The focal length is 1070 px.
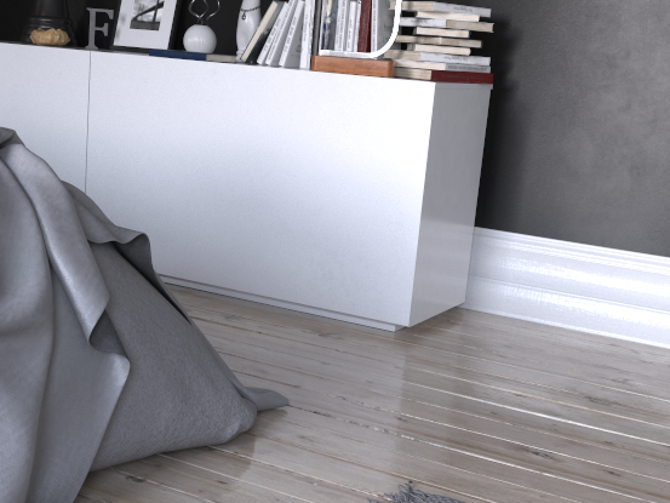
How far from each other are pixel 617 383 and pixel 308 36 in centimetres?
175

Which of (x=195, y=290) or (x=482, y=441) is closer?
(x=482, y=441)

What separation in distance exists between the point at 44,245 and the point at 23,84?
242cm

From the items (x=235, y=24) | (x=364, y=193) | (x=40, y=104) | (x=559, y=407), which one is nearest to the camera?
(x=559, y=407)

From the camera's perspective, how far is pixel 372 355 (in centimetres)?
352

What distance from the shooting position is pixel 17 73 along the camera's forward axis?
14.6 ft

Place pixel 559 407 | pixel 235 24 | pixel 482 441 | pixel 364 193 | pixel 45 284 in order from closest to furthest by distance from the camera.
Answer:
1. pixel 45 284
2. pixel 482 441
3. pixel 559 407
4. pixel 364 193
5. pixel 235 24

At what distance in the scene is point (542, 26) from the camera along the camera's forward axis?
409 cm

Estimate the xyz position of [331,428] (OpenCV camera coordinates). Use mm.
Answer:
(-10, 466, 2814)

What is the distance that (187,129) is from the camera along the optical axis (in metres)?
4.09

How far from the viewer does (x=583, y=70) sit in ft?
13.3

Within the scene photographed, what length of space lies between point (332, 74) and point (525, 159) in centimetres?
88

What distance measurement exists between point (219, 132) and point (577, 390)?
161cm

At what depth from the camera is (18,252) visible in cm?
218

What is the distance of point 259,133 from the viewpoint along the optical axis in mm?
3944

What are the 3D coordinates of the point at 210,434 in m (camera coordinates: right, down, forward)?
(-0.30, 0.44, 2.53)

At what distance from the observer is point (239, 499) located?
7.57 feet

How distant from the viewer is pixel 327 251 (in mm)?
3875

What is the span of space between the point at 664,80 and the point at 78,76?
2.23m

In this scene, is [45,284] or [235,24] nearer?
[45,284]

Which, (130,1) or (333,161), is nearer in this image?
(333,161)

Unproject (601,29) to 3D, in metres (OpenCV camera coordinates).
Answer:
(0.96, -0.80, 3.99)

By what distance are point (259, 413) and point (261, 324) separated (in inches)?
37.0
